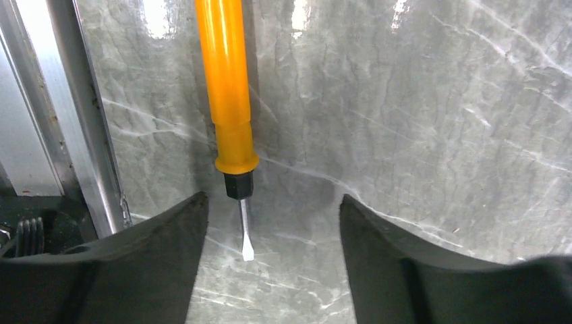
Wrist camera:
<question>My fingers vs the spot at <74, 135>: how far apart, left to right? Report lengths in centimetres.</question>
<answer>8.6 centimeters left or so.</answer>
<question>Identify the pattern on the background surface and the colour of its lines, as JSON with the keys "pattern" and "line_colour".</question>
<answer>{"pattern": "marble-like veins", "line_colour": "white"}</answer>
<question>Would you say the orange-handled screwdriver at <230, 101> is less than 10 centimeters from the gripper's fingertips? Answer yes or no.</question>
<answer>yes</answer>
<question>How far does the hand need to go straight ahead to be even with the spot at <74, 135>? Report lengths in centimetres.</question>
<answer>About 0.7 centimeters.</answer>
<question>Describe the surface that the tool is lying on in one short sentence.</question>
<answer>The tool is lying on a shiny grey surface.</answer>
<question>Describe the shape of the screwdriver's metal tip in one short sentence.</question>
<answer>The tip is a flat blade that flares out slightly from a thin shaft.</answer>
